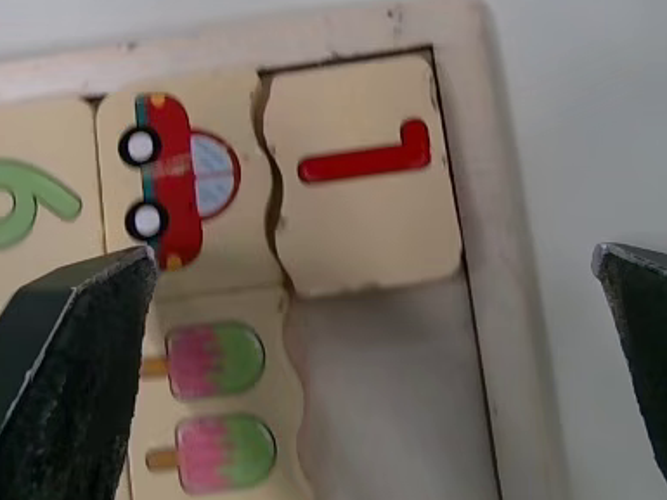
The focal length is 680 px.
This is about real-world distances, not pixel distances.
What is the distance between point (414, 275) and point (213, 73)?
0.049 meters

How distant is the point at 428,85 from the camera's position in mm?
116

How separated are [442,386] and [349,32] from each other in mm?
62

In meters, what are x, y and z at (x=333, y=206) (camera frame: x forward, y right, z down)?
(0.113, 0.000, -0.007)

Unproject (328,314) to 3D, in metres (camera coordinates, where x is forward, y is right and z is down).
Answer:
(0.113, -0.001, 0.011)

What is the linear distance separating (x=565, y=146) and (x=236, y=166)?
2.21 inches

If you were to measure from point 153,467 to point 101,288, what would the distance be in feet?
0.136

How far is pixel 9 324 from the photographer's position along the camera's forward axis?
68 mm

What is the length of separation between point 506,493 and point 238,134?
0.073m

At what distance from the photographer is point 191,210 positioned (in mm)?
113

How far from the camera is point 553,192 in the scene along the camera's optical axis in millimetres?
117

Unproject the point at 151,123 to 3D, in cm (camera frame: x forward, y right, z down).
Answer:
(11.5, -3.1, -2.1)

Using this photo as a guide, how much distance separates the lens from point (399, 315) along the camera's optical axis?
113 millimetres

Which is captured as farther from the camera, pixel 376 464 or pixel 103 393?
pixel 376 464

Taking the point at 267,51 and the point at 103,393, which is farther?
the point at 267,51

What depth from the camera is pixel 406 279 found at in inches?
4.45

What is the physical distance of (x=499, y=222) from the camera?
0.380 ft

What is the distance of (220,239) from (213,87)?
0.088 feet

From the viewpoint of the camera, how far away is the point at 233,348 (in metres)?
0.111

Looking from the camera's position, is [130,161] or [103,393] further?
[130,161]

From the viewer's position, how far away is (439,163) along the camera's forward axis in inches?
4.44
